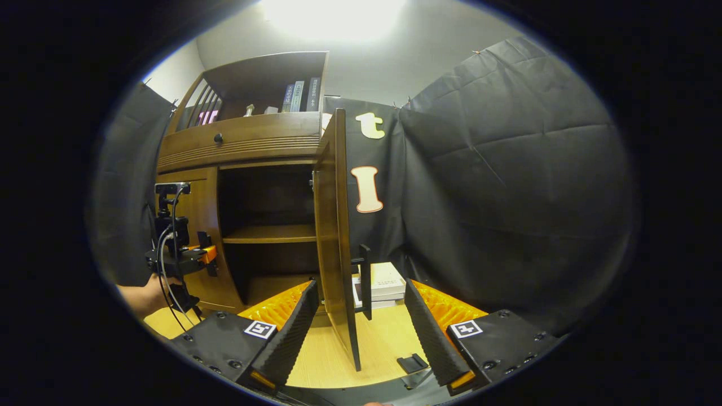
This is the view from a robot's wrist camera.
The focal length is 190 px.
**Need depth of the small knob at (218, 137) from the camera. Tell me briefly.**
About 0.333 m.

**Give the depth of pixel (267, 259) relative to the camera. Tell me briefly.**
About 0.784 m.

**What distance is pixel (387, 301) from the camera at? Tell me briefly.**
Roughly 0.609 m.

**Which object, pixel (359, 154) or pixel (403, 95), has more distance to the camera? Tell me briefly.**
Pixel (403, 95).

